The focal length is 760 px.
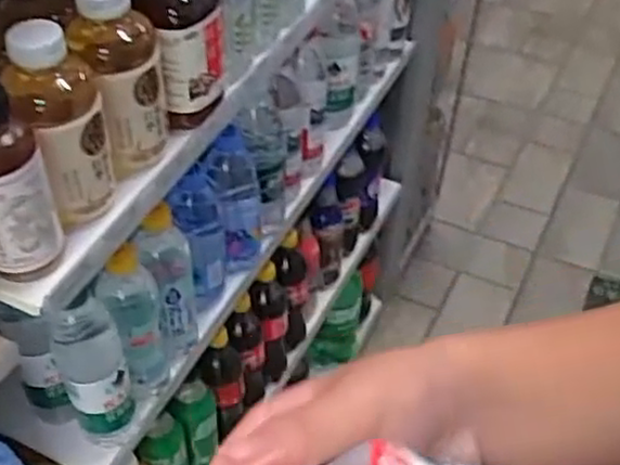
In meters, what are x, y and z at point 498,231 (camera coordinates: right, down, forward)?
(0.500, 0.000, 2.128)

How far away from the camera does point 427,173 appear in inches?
75.26

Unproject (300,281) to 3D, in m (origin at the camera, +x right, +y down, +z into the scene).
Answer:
(-0.015, 0.074, 1.154)

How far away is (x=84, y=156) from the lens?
563 mm

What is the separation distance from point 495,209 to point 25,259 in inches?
70.67

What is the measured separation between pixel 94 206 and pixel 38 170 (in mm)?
94

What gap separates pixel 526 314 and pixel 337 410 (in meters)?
1.76

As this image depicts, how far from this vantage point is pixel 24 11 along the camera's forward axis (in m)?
0.61

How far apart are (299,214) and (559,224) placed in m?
1.26

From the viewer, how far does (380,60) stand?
1277mm

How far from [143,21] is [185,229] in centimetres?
28.1

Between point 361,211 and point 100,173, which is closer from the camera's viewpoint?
point 100,173

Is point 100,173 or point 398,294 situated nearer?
point 100,173

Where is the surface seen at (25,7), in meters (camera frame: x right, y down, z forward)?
(-0.229, -0.182, 0.605)

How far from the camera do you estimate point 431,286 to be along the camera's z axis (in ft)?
6.38

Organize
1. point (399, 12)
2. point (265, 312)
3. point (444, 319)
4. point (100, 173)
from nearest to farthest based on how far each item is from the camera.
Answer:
point (100, 173), point (265, 312), point (399, 12), point (444, 319)

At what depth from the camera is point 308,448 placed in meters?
0.26

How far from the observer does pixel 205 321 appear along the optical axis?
0.91 metres

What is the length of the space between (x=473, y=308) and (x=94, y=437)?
1330 mm

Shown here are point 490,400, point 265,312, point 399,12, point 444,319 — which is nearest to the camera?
point 490,400

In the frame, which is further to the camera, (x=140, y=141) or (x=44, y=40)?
(x=140, y=141)

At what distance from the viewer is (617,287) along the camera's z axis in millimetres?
2020

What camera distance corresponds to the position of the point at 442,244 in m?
2.06
